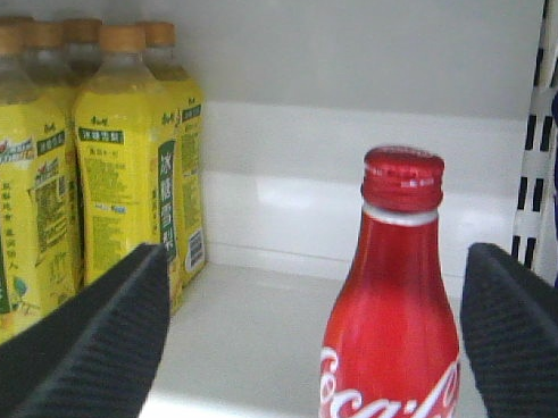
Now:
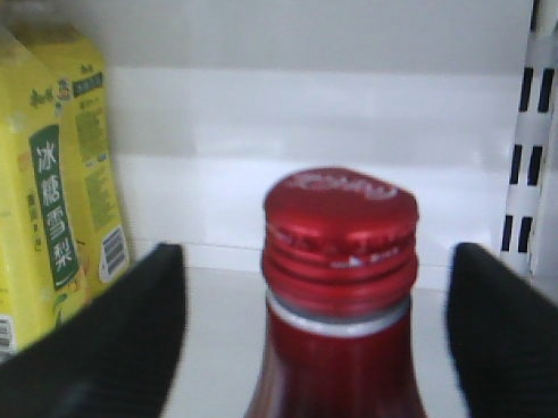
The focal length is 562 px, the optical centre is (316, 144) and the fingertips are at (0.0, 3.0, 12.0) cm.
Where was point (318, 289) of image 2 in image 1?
[393, 198]
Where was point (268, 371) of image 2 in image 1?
[361, 247]
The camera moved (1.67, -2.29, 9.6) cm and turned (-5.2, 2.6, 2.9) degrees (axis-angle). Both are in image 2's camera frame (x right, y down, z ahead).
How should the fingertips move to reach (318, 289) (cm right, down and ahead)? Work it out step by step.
Same point in image 1: (393, 198)
Lens distortion: small
With the camera's turn undone = (393, 198) rotated by (5.2, -2.6, -2.9) degrees = (368, 143)
Parallax in y = 143 - 289 = -146 px
Pixels from centre = 143 - 144 = -1 px
Depth = (focal length * move down - pixels from centre * move ahead) / parallax = (562 * (-2.29) - (-1) * 9.6) / (-146) = (-1286.98 - (-9.6)) / (-146) = -1277.38 / (-146) = 8.7 cm
Right of the camera = (x - centre x) * depth / focal length = (318 - 316) * 8.7 / 562 = 0.0 cm
Down from the camera = (y - centre y) * depth / focal length = (289 - 144) * 8.7 / 562 = 2.2 cm
Offset = (right, down, depth) - fingertips = (0.0, 2.2, 8.7) - (0.0, 3.0, 12.0) = (0.0, -0.8, -3.3) cm
Between the fingers? no
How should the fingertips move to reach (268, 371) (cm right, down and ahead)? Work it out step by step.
Same point in image 1: (361, 247)
Lens distortion: small
With the camera's turn undone = (361, 247) rotated by (5.2, -2.6, -2.9) degrees = (339, 193)
Parallax in y = 193 - 371 = -178 px
Pixels from centre = 193 - 144 = 49 px
Depth = (focal length * move down - pixels from centre * move ahead) / parallax = (562 * (-2.29) - 49 * 9.6) / (-178) = (-1286.98 - 470.4) / (-178) = -1757.38 / (-178) = 9.9 cm
Right of the camera = (x - centre x) * depth / focal length = (268 - 316) * 9.9 / 562 = -0.8 cm
Down from the camera = (y - centre y) * depth / focal length = (371 - 144) * 9.9 / 562 = 4.0 cm
Offset = (right, down, depth) - fingertips = (-0.8, 4.0, 9.9) - (0.0, 3.0, 12.0) = (-0.8, 1.0, -2.1) cm
Between the fingers? yes
